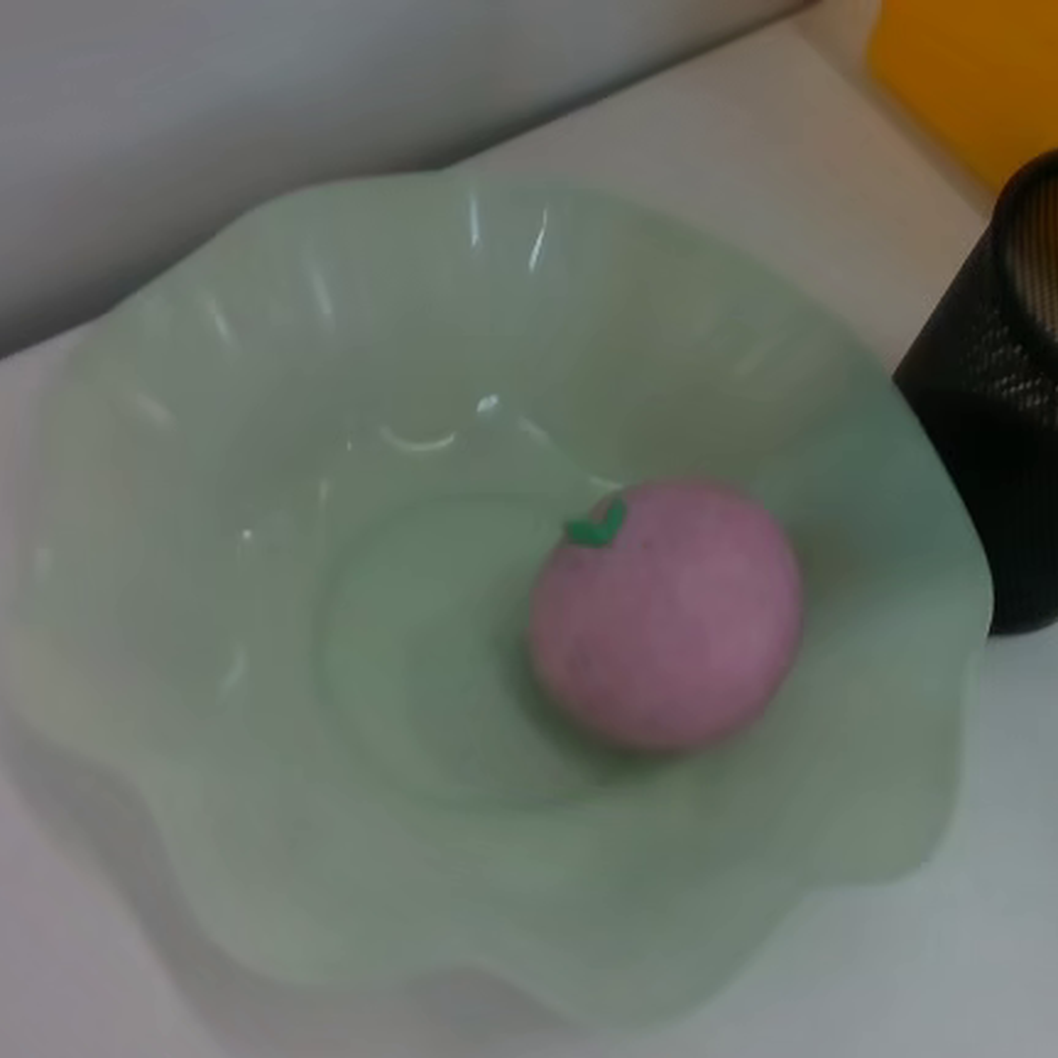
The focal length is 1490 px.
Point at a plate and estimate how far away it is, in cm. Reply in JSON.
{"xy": [192, 493], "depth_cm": 35.8}
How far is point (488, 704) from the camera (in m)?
0.372
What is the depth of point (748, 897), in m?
0.312
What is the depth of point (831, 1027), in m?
0.351
